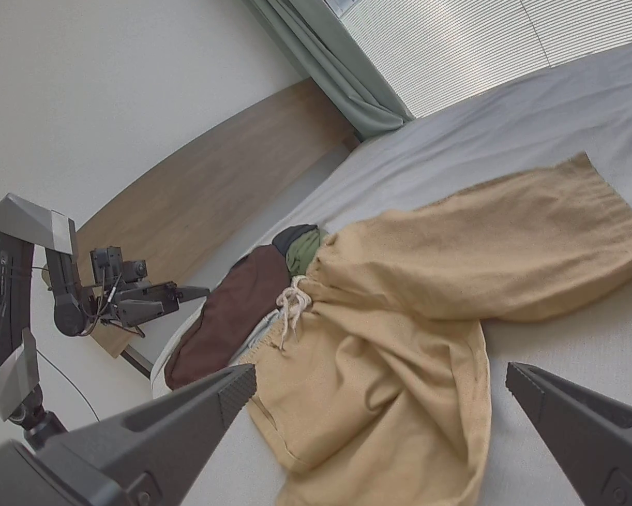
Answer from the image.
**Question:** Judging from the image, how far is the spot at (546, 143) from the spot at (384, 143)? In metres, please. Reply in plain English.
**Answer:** My estimate is 0.804 m.

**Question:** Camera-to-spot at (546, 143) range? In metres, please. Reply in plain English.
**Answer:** About 0.299 m.

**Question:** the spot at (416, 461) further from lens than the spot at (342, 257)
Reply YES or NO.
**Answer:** NO.

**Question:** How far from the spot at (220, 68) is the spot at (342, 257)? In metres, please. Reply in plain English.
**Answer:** It comes to 1.206 m.

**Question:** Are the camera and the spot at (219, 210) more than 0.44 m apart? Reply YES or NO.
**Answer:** YES.

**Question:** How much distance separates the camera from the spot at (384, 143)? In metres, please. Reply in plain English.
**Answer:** 1.044 m, roughly.

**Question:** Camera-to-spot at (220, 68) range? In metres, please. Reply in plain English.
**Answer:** It's about 1.082 m away.

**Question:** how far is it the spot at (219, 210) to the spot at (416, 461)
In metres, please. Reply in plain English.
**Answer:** About 1.039 m, straight-line.

